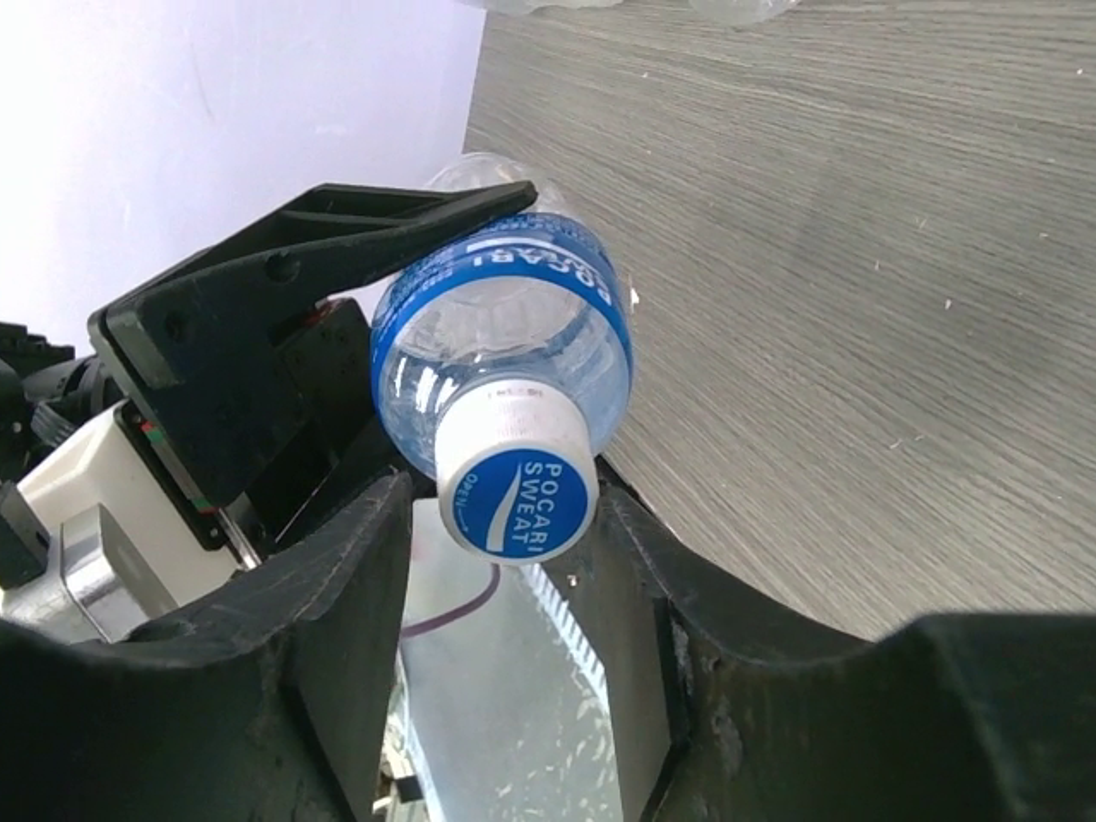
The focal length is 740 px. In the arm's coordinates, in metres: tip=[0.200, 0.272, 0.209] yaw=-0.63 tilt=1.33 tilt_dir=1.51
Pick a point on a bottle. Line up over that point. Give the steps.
Bottle: pixel (500, 324)
Where the gripper would land: (1059, 489)
Gap right in the picture ≈ -0.011 m
Gap up in the picture ≈ 0.038 m
Picture right, in the arm's axes = (cos(yaw), sin(yaw)) = (cos(-0.63), sin(-0.63)) = (0.808, -0.589)
Picture up, in the arm's axes = (-sin(yaw), cos(yaw)) = (0.589, 0.808)
Move = gap right × picture right + gap up × picture up = -0.011 × (0.808, -0.589) + 0.038 × (0.589, 0.808) = (0.013, 0.037) m
Goal = tip + move = (0.200, 0.272) + (0.013, 0.037) = (0.213, 0.309) m
Length of the move = √(0.013² + 0.037²) = 0.039 m
Lined up before moving (within 0.02 m)? 0.039 ≥ 0.02, so no
